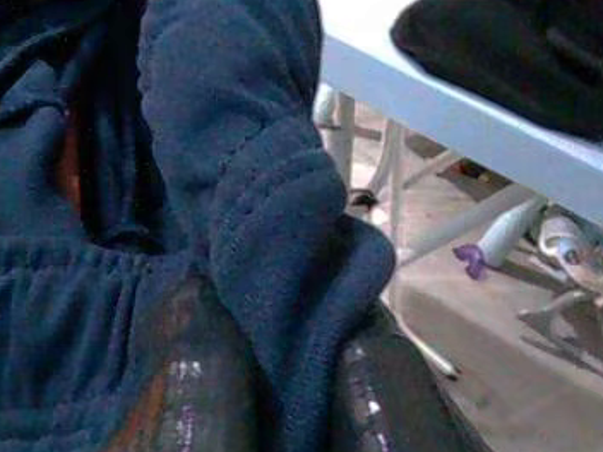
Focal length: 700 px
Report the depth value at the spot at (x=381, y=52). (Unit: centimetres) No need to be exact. It's 60cm away.
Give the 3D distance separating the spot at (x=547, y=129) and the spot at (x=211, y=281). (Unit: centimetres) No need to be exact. It comes to 56cm.
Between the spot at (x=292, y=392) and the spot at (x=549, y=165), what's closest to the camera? The closer one is the spot at (x=292, y=392).
